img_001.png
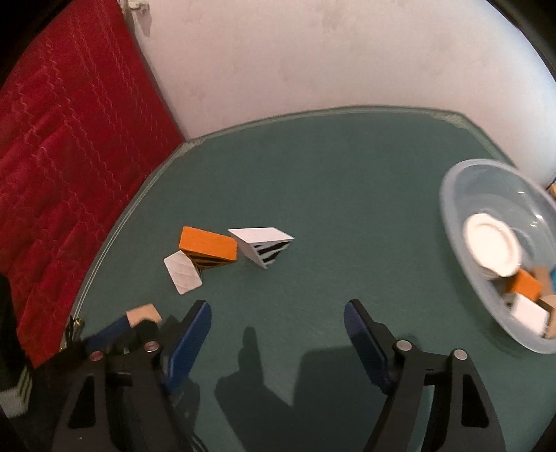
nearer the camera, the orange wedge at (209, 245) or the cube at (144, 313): cube
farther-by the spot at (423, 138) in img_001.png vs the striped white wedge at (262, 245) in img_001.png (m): 0.075
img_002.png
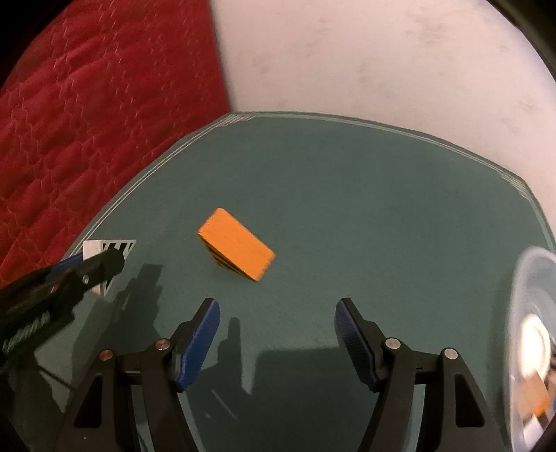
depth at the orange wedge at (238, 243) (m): 0.158
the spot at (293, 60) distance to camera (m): 0.352
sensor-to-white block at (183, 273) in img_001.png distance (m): 0.198
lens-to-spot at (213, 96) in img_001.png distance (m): 0.470
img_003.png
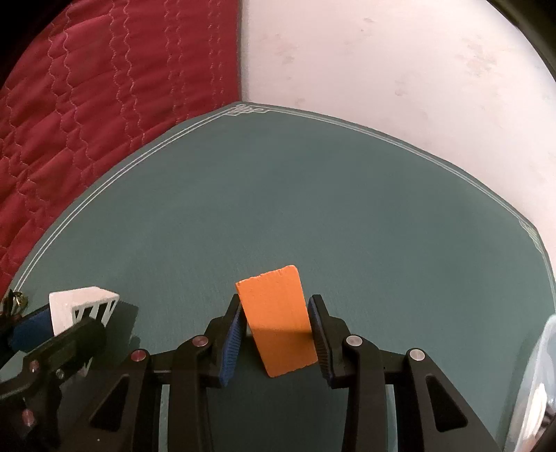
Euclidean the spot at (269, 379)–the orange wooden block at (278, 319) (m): 0.042
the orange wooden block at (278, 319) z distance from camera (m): 0.088
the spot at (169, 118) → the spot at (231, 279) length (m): 0.329
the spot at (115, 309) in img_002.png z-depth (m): 0.156
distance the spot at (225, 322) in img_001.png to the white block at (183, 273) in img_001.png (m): 0.069
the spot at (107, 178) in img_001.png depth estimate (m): 0.332
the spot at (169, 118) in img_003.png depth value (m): 0.291
